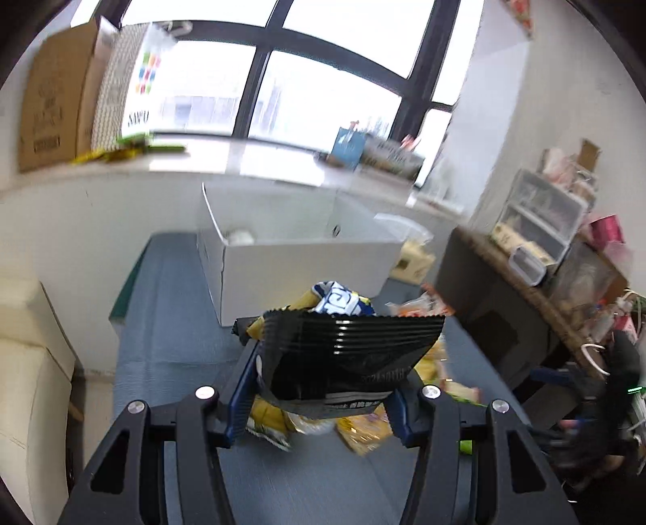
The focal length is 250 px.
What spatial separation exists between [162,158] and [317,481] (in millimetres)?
610

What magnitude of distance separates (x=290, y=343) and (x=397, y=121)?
1.258 m

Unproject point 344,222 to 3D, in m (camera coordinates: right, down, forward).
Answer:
(0.053, -0.119, 0.505)

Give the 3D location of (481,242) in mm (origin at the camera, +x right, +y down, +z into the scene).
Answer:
(525, -122, 668)

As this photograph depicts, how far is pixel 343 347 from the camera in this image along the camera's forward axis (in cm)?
7.7

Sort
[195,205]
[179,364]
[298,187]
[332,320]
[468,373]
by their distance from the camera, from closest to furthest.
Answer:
[332,320], [179,364], [468,373], [195,205], [298,187]

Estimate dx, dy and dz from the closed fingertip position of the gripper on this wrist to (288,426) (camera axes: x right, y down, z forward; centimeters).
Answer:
(-2.7, 9.7, 6.4)

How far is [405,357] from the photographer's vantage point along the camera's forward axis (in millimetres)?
81

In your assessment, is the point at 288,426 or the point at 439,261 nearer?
the point at 288,426

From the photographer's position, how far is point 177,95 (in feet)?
2.073

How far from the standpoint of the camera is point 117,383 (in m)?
0.183

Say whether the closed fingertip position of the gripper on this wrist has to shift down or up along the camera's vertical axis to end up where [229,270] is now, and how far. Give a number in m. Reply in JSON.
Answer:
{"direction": "up", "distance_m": 0.044}

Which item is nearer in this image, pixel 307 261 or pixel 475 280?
pixel 307 261

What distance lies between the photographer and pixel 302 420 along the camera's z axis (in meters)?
0.199

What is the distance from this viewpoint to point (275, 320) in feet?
0.266

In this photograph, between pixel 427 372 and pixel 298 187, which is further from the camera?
pixel 298 187

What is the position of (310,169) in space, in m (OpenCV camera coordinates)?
(-0.022, -0.291, 0.612)

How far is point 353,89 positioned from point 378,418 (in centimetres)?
115.8

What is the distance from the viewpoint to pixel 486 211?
2.455 ft

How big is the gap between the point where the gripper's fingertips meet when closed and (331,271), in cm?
21.1

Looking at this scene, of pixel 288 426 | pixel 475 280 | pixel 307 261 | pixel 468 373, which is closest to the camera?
pixel 288 426

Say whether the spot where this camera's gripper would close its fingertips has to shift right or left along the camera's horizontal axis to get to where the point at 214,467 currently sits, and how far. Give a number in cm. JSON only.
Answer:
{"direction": "left", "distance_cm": 2.8}

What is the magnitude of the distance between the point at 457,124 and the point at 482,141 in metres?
0.147

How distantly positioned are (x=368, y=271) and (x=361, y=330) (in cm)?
31.1

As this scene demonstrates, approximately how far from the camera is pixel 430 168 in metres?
0.927

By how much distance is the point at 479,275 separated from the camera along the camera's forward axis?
1.000 meters

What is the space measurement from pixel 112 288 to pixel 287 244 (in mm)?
489
